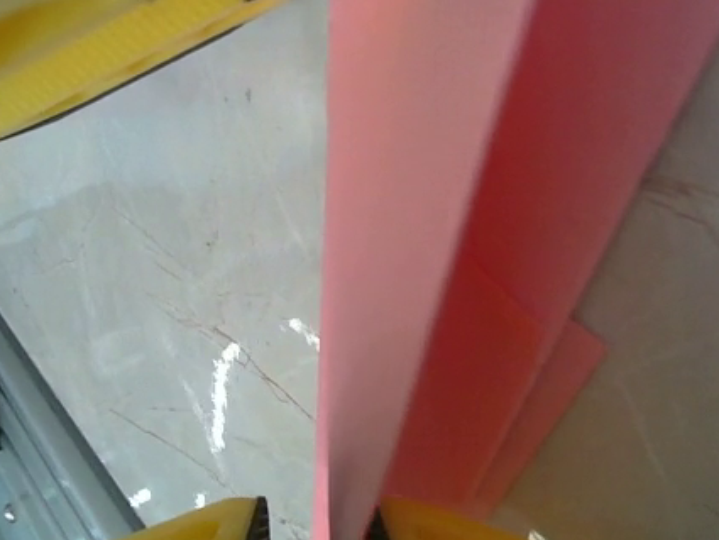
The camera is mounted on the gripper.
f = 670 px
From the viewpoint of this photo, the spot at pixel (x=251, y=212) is 120 mm away.
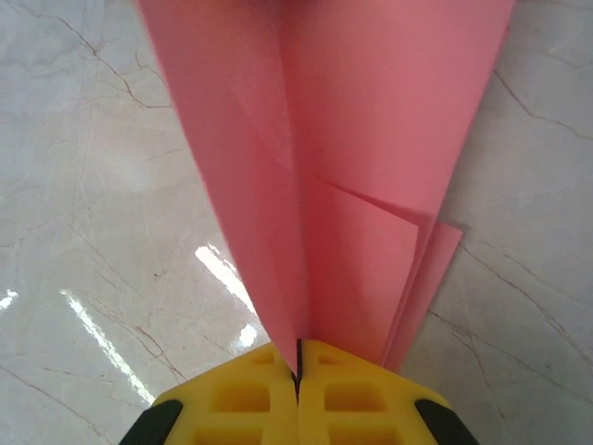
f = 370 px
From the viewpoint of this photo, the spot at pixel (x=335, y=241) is 96 mm away.
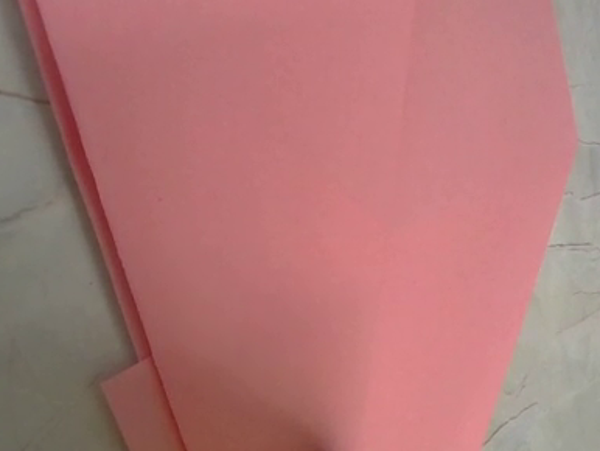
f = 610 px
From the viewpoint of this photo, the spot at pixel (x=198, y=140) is 77 mm away.
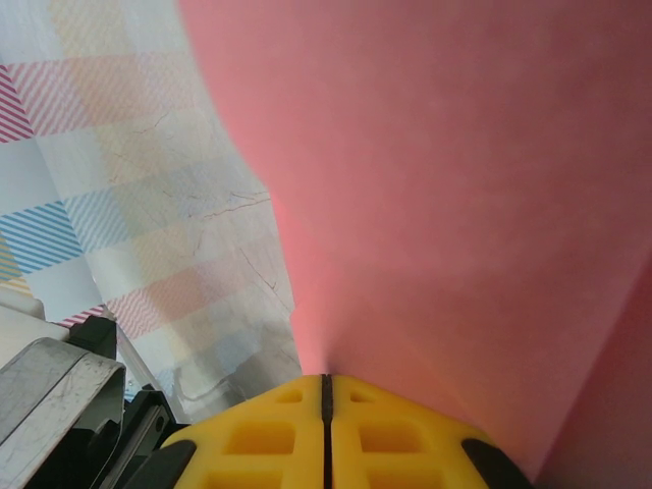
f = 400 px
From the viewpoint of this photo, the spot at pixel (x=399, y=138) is 56 mm away.
